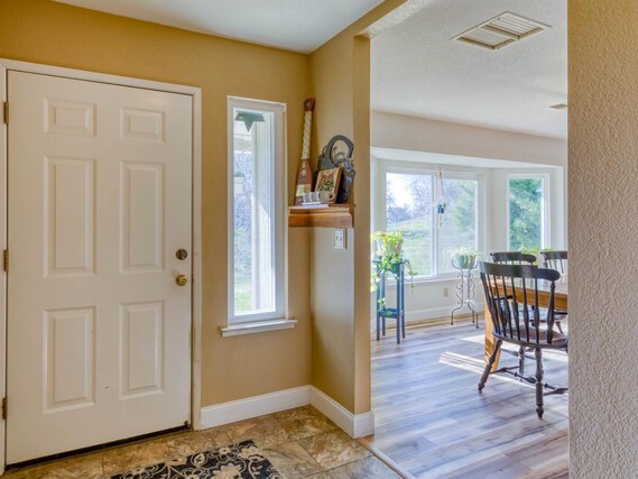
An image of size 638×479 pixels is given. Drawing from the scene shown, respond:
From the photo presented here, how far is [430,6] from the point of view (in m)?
2.19

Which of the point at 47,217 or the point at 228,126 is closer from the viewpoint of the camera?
the point at 47,217

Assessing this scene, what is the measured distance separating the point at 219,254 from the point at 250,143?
2.40ft

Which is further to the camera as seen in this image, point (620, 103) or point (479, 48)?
point (479, 48)

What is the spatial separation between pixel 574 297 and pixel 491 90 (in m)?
2.72

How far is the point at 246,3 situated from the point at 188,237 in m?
1.28

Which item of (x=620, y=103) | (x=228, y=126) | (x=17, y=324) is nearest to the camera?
(x=620, y=103)

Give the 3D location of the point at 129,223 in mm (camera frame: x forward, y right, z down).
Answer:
(2416, -1029, -85)

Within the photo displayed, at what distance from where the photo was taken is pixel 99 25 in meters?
2.35

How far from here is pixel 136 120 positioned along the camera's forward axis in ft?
7.94

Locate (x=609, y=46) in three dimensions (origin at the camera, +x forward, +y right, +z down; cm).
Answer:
(121, 82, -54)

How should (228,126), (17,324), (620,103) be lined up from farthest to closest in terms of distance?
(228,126) > (17,324) > (620,103)

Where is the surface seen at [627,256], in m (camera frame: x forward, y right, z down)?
(1.17, 0.84, 0.05)

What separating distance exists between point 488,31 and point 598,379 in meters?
2.05

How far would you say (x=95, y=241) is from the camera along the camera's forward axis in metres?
2.34

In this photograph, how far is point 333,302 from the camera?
8.74ft

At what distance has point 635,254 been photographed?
1.15m

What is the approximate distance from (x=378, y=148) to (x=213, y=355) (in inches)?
104

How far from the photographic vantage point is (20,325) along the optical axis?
2201 mm

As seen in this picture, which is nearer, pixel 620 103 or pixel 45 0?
pixel 620 103

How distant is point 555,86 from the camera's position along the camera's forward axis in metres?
3.41

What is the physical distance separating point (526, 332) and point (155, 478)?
2.26 meters

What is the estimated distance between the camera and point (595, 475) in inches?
49.0
